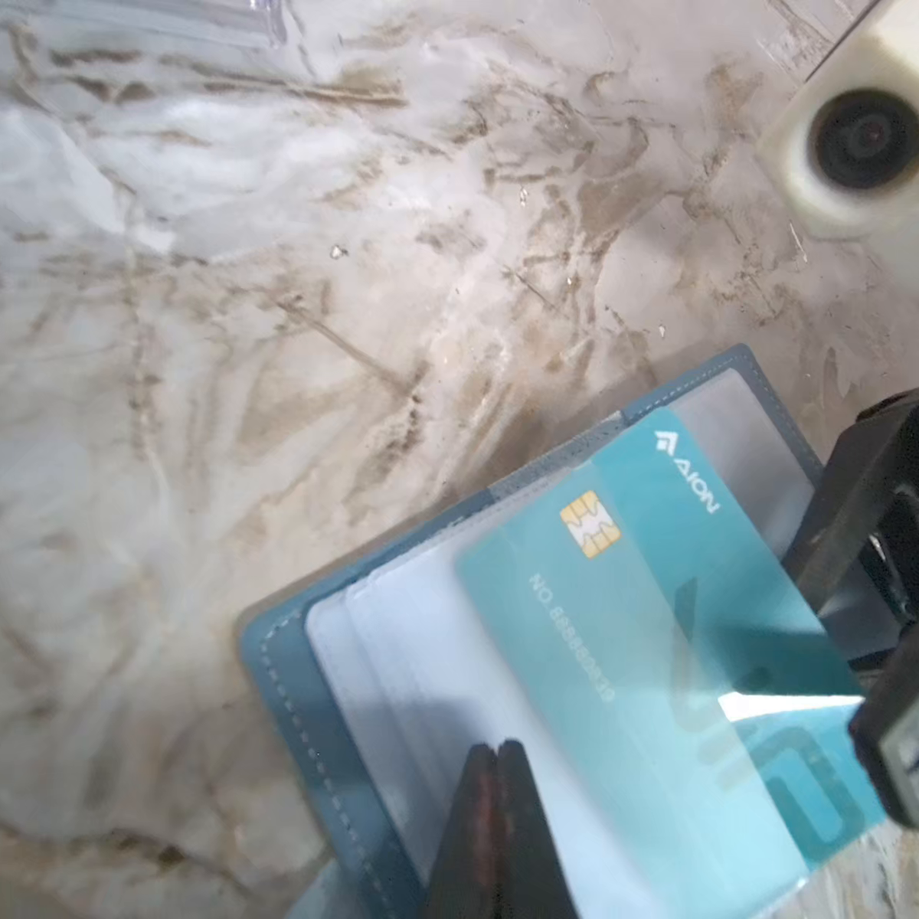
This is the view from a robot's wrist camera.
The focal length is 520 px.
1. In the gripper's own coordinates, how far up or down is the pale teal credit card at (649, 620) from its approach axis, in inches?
up: 0.8 in
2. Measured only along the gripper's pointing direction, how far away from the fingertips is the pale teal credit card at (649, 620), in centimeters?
1.3 cm
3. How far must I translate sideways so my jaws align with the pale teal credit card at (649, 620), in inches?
right: 1.1 in
